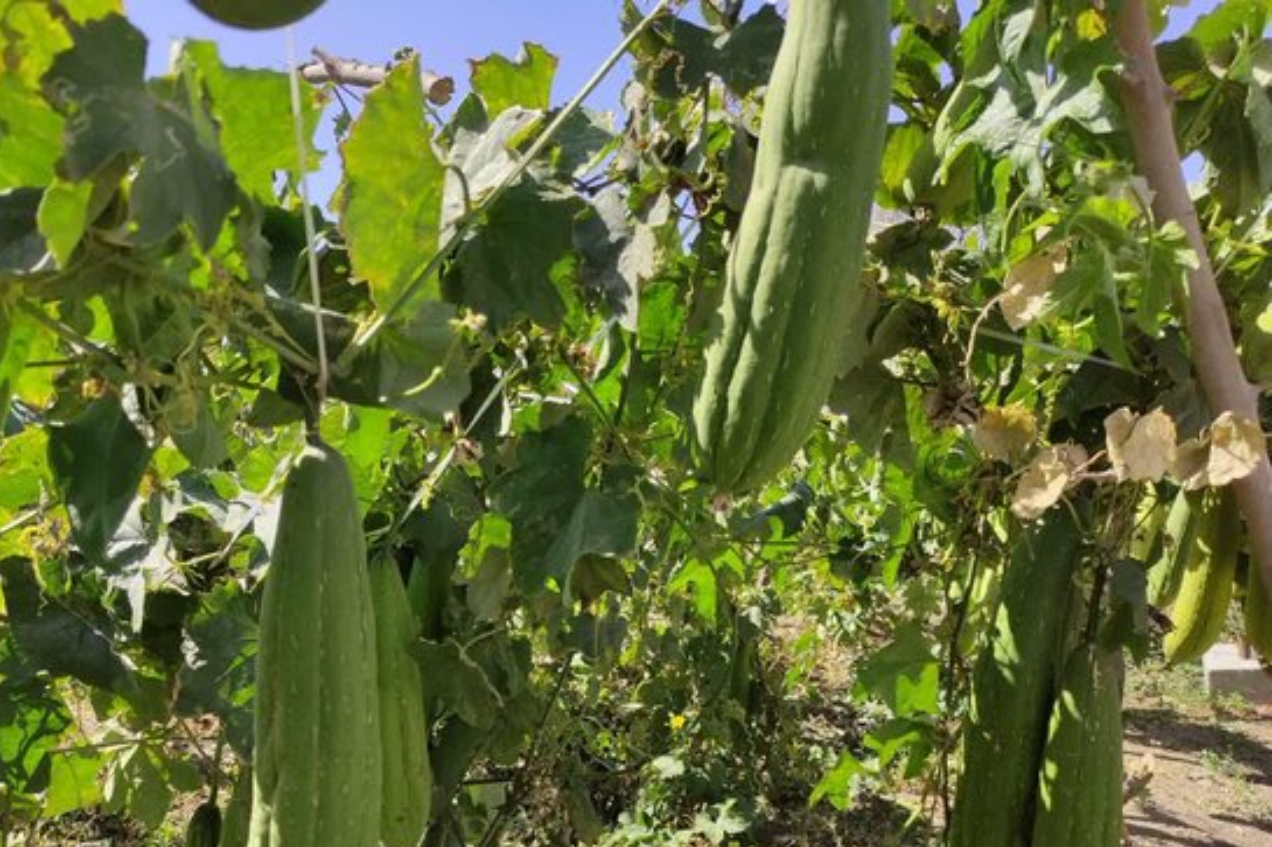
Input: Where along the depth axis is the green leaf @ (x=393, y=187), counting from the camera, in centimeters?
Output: 89.2 cm
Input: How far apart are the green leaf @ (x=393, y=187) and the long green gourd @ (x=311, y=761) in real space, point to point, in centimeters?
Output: 34.3 cm
